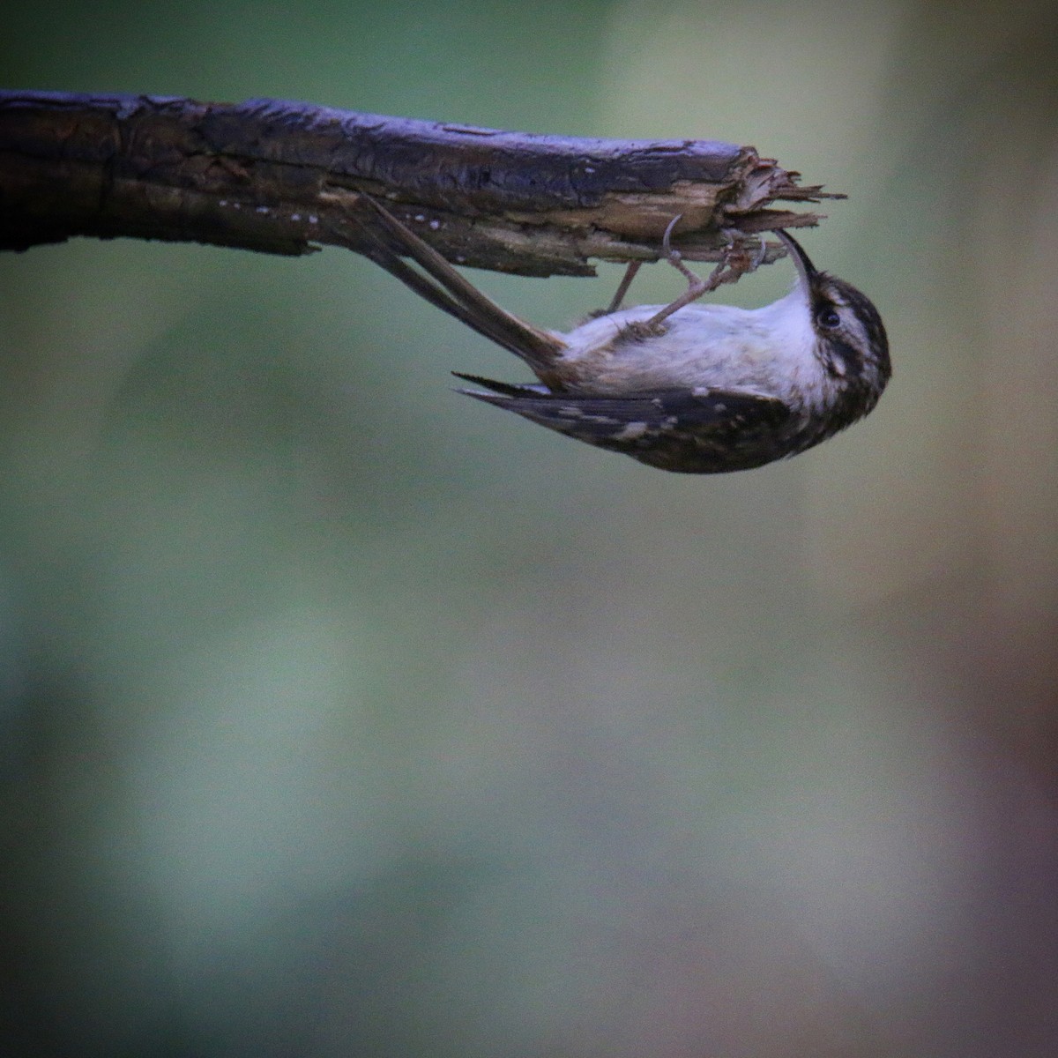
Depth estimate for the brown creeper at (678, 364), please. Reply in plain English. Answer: Its depth is about 11.4 inches.
